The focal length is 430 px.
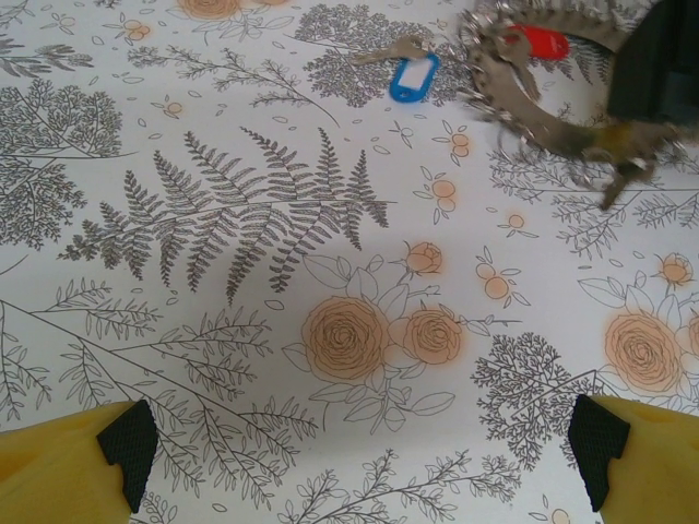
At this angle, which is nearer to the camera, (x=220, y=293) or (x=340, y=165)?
(x=220, y=293)

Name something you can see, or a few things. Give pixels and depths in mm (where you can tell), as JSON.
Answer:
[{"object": "blue-tagged key", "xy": [414, 76], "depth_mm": 265}, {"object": "keyring", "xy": [543, 43]}]

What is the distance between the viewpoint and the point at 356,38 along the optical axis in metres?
0.274

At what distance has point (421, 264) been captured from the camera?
0.704 feet

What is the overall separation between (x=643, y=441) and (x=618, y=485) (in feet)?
0.043

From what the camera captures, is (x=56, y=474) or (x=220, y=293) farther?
(x=220, y=293)

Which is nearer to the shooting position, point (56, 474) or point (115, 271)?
point (56, 474)

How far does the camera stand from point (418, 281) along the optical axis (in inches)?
8.30

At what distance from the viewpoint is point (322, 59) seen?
0.866ft

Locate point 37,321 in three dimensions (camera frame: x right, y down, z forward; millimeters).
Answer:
(-138, 26, 184)

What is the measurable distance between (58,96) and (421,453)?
263 mm

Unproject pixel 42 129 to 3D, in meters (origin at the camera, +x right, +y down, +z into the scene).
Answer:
(-0.165, -0.071, 0.223)

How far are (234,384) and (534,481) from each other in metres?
0.135

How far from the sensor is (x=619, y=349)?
8.15 inches

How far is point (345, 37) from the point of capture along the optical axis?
274 mm

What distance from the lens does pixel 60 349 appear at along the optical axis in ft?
0.592

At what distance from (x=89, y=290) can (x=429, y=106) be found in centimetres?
20.9

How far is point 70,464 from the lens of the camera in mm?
69
